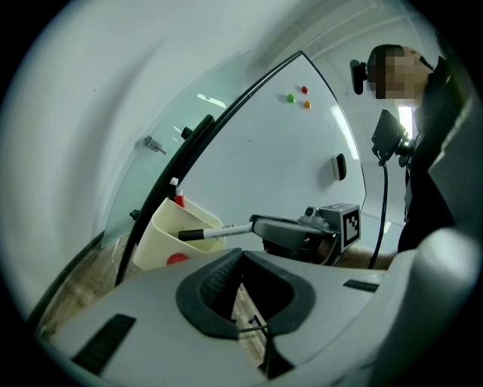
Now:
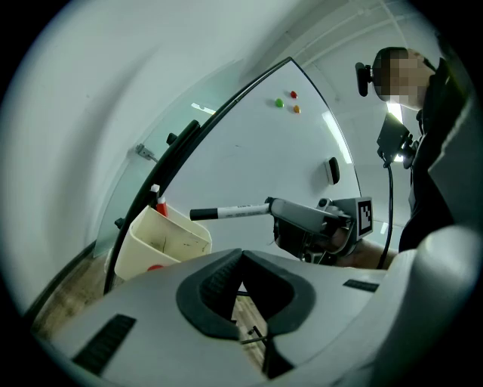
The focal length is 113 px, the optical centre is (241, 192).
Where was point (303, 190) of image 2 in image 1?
[309, 186]
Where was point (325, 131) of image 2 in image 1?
[334, 127]
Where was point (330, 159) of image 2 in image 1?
[338, 155]
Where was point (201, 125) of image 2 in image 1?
[215, 119]
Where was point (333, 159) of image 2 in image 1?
[341, 155]
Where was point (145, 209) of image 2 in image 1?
[164, 201]
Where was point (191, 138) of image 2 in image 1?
[205, 133]
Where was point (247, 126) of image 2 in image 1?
[259, 121]
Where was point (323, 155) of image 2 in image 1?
[331, 151]
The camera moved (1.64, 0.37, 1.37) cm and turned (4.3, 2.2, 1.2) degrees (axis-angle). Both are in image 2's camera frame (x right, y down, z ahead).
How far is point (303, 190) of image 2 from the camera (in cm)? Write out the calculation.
In image 1: (309, 186)
Lens distortion: too large to triangulate
Depth ≈ 34.3 cm
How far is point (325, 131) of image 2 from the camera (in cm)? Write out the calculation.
In image 1: (334, 127)
Lens distortion: too large to triangulate
Depth ≈ 38.7 cm
